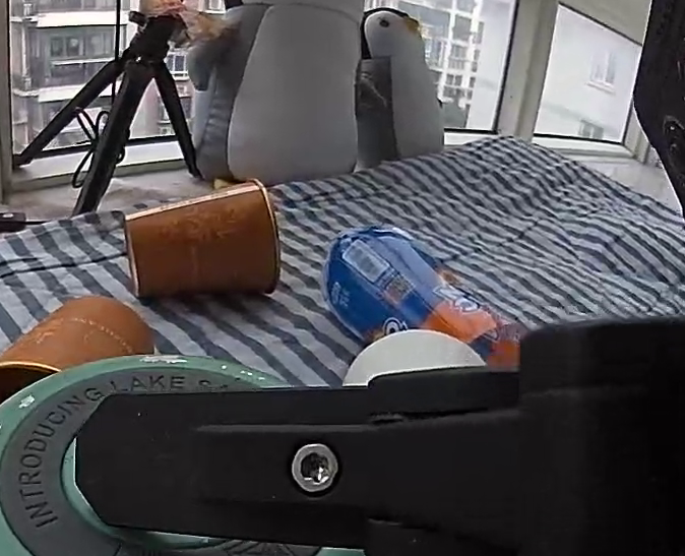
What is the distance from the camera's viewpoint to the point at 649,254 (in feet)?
2.010

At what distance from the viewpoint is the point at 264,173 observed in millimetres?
605

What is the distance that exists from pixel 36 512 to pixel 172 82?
1.653 ft

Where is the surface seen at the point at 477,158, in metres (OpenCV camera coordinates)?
(0.168, -0.147, 0.743)

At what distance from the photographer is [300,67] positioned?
59.6cm

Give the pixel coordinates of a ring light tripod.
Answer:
(124, 109)

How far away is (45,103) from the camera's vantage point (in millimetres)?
547

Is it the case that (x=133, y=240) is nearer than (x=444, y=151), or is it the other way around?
(x=133, y=240)

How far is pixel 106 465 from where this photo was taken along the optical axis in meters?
0.080

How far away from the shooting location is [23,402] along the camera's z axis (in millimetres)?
99

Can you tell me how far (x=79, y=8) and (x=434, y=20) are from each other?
1.823 ft

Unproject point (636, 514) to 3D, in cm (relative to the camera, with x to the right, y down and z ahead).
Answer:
(2.3, 1.5, 4.0)

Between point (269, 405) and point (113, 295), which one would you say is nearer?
point (269, 405)

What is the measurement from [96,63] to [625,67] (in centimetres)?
136.0

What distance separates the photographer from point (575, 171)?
78.0 cm

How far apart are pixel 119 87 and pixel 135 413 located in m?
0.457

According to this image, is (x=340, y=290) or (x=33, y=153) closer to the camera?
(x=340, y=290)

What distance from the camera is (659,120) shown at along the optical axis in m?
0.145
